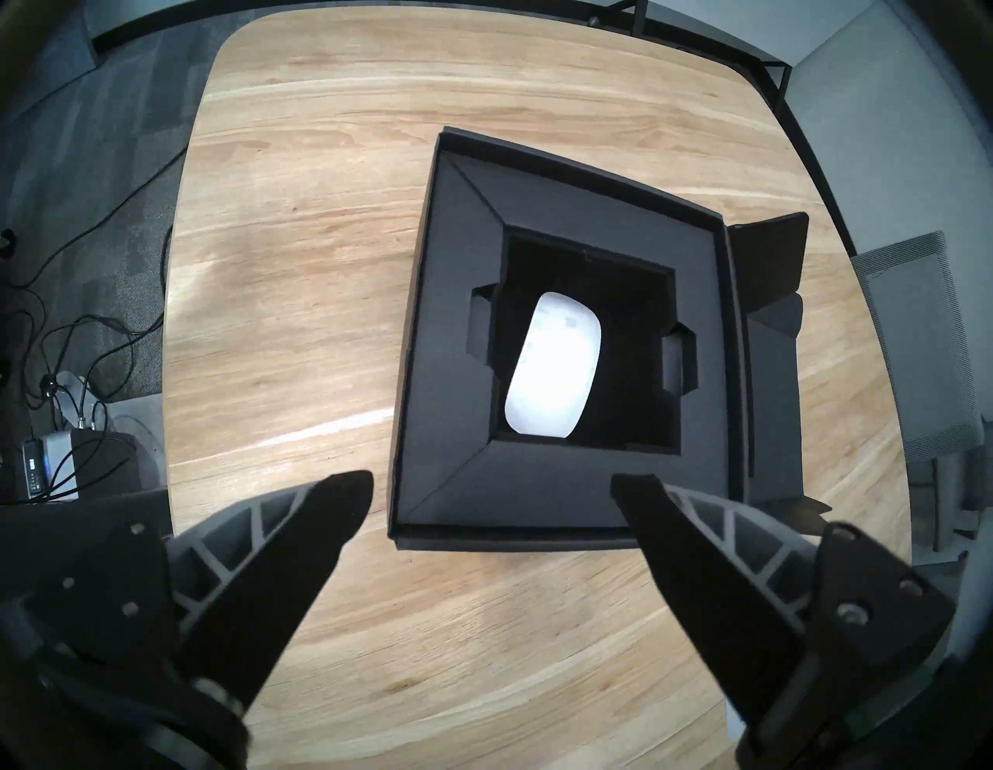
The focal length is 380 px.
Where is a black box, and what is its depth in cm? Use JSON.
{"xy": [518, 223], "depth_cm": 21.5}
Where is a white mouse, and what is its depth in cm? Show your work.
Location: (560, 354)
Edge pixels: (519, 356), (592, 381)
Size in pixels = √((592 - 519)² + (381 - 356)²) = 77 px
Physical size ≈ 5.6 cm
Depth = focal length · physical size / size in pixels = 380 · 5.6 / 77 = 27.6 cm
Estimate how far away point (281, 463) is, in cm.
28.4
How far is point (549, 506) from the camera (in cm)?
19.0
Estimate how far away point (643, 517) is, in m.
0.09
